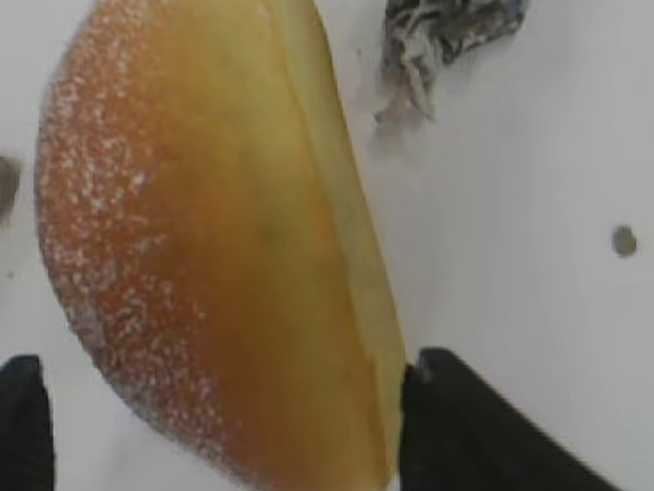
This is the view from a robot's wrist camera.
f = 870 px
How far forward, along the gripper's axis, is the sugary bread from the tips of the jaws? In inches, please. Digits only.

1.3

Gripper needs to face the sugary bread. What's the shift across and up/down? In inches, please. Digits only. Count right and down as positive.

[-0.1, -0.5]

